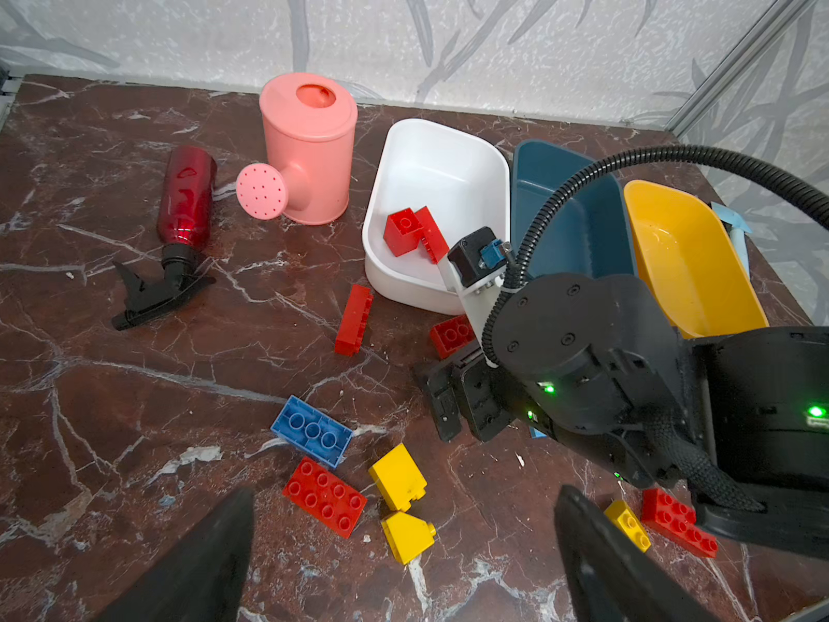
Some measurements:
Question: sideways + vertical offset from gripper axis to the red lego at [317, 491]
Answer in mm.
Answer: Go 68 millimeters to the left and 165 millimeters down.

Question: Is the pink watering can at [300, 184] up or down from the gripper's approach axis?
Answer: It's up in the gripper's frame.

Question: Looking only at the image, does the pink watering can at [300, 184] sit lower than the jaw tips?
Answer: No.

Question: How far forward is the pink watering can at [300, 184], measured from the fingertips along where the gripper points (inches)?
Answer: Approx. 12.4 inches.

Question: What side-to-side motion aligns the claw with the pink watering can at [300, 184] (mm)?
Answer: Close to 102 millimeters to the left.

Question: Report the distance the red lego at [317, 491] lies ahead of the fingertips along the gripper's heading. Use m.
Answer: About 0.133 meters, forward only.

